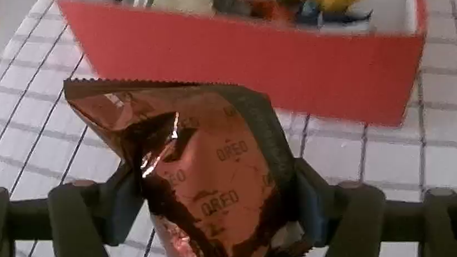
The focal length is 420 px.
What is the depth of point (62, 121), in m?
0.367
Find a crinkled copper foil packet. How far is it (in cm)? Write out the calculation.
Pixel: (209, 156)
Edges: (142, 195), (274, 113)
Apparent size = sqrt((274 - 142)**2 + (195 - 113)**2) = 155 px
Real size ~ 4.6 cm
Distance = focal length * real size / apparent size = 420 * 4.6 / 155 = 12.5 cm
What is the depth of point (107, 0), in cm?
37.9
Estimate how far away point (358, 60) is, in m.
0.250
